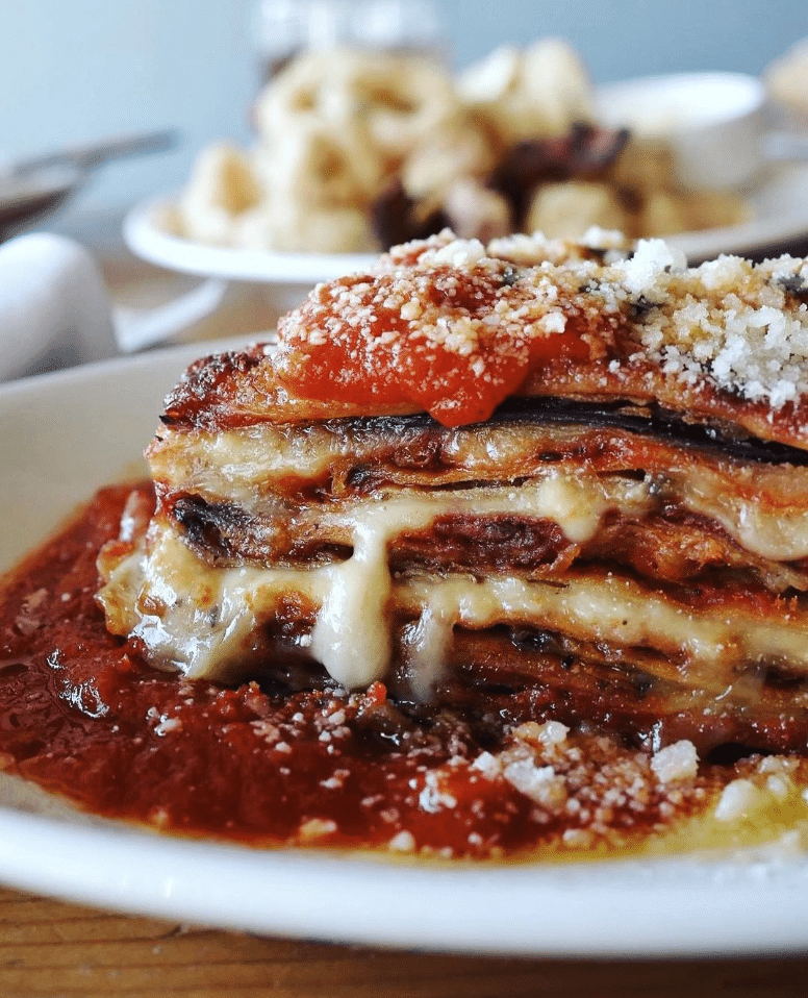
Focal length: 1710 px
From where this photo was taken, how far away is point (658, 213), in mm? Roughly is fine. About 555 millimetres.
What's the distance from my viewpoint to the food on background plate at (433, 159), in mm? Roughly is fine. About 547 millimetres.
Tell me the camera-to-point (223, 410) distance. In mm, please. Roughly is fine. About 346 millimetres.
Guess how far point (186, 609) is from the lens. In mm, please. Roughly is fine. About 356 millimetres.
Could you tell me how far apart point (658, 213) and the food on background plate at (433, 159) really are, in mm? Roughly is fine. About 75 millimetres.
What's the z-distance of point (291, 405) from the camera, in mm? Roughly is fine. About 342 millimetres.
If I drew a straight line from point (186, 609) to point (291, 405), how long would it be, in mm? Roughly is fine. About 50 millimetres.
